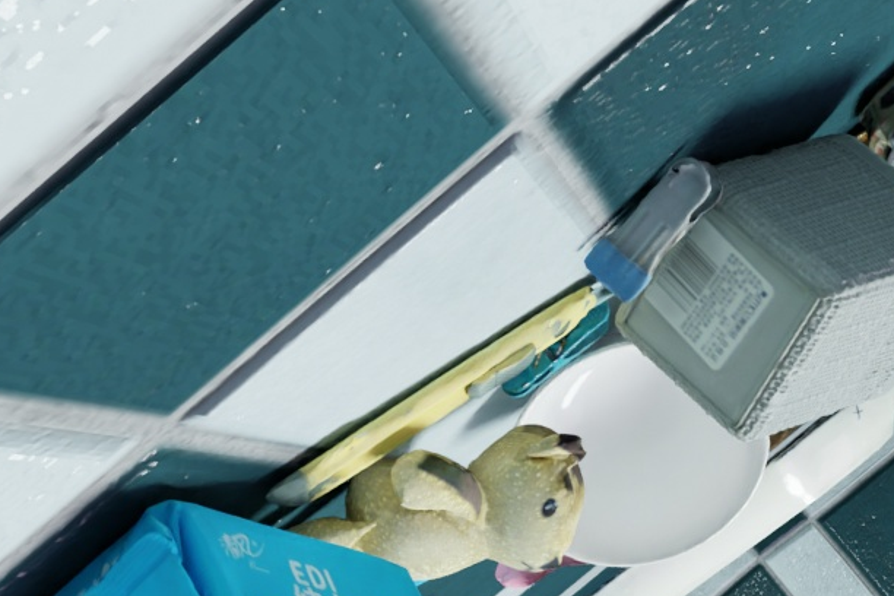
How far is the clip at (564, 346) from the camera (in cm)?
55.0
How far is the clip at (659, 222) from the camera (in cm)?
47.9
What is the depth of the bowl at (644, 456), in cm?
61.9
